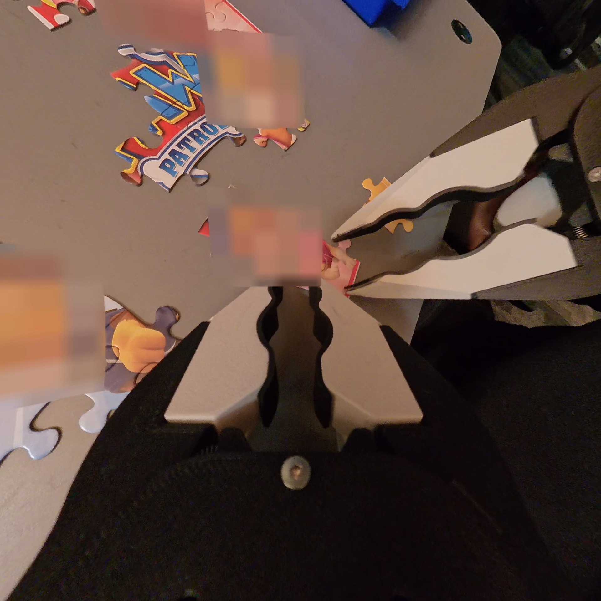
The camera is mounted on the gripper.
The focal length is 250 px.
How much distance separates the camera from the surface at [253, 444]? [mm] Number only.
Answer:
129
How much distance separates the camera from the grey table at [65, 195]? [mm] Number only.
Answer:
123
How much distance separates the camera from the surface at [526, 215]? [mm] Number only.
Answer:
134
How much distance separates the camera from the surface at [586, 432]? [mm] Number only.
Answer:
141
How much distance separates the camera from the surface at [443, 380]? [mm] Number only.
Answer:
74
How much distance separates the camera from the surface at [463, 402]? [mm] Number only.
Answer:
68
